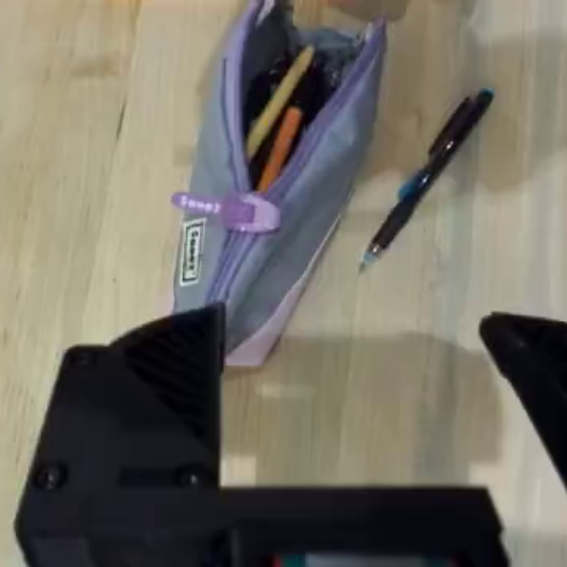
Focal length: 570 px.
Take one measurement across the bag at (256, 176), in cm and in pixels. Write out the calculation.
Physical size ≈ 9.5 cm
Edge pixels: (196, 157), (346, 206)
Size in pixels = √((346 − 196)² + (206 − 157)²) = 158 px
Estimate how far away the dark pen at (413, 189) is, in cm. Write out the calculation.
Physical size ≈ 14.4 cm
Edge pixels: (361, 264), (486, 88)
Size in pixels = √((486 − 361)² + (264 − 88)²) = 216 px
Distance = focal length × physical size ÷ size in pixels = 570 × 14.4 ÷ 216 = 38.0 cm
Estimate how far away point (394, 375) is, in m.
0.36
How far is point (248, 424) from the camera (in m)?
0.37
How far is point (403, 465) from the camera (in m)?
0.35
